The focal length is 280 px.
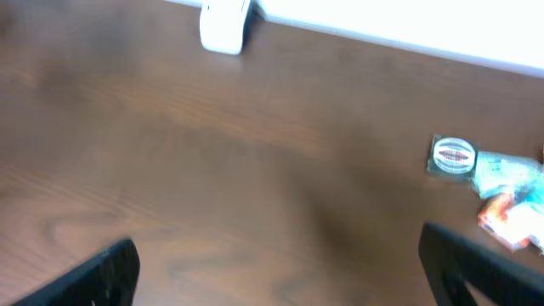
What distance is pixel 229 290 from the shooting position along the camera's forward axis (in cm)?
34.6

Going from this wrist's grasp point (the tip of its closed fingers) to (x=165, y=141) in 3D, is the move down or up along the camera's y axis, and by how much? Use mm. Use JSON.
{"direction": "up", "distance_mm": 52}

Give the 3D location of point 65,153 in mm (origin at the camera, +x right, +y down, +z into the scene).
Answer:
(-326, 3, 438)

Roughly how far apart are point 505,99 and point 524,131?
0.078m

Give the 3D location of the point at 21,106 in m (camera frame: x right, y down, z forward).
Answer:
(-0.438, -0.080, 0.483)

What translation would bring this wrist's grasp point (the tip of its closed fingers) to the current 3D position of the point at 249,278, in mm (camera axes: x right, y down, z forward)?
(-26, 128, 259)

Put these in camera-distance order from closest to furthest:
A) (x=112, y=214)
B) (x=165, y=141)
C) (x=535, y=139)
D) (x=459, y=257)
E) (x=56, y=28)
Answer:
(x=459, y=257), (x=112, y=214), (x=165, y=141), (x=535, y=139), (x=56, y=28)

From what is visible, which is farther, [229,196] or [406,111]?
[406,111]

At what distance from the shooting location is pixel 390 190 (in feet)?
1.411

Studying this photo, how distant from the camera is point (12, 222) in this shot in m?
0.378

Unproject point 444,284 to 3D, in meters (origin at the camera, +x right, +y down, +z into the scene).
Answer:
(0.053, 0.040, 0.083)

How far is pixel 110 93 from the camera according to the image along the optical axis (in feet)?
1.662

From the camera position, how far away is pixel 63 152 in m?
0.439

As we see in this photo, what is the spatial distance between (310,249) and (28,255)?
37.1 centimetres

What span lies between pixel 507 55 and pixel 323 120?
1.458 feet

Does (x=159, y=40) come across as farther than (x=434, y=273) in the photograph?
Yes

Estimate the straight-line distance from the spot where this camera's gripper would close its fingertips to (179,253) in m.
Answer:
0.313

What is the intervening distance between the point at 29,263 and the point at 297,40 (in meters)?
0.599

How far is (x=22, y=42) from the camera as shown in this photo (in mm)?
569

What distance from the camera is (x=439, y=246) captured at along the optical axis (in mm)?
81

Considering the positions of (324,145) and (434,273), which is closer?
(434,273)

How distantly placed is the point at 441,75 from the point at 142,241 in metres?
0.639

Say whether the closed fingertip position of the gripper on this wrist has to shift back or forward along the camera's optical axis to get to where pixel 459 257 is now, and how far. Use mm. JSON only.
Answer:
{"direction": "back", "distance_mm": 22}

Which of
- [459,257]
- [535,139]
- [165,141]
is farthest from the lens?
[535,139]

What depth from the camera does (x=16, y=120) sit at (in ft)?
1.534

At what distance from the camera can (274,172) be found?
43.7cm

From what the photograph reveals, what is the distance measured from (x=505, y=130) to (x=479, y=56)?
0.195m
